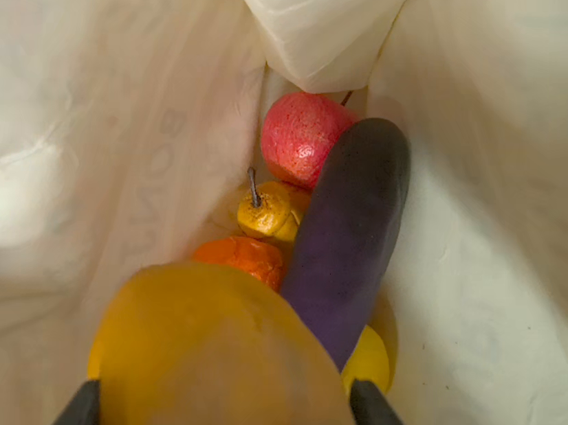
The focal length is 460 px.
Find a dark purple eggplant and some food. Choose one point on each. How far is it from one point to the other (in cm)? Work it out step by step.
Dark purple eggplant: pixel (353, 213), depth ≈ 22.1 cm
Food: pixel (308, 121), depth ≈ 26.4 cm
Offset across the image ≈ 4.5 cm
Depth offset = 26.4 − 22.1 = 4.3 cm
Straight-line distance = √(offset across the image² + depth offset²) = √(4.5² + 4.3²) = 6.2 cm
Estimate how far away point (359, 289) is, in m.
0.212
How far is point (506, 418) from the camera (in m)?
0.183
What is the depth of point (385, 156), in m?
0.236
